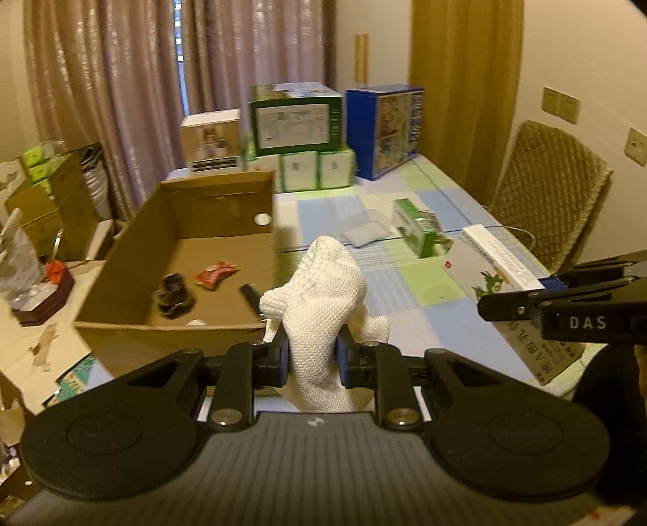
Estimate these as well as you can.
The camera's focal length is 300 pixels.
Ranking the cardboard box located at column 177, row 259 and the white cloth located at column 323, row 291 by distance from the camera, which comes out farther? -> the cardboard box
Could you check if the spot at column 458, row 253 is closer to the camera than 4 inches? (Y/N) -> N
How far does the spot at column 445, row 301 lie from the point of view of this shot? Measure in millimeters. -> approximately 434 millimeters
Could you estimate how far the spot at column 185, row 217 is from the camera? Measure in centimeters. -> approximately 53.5 centimeters
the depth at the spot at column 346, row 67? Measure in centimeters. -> approximately 126.8 centimeters
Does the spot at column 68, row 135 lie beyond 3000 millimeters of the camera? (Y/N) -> N
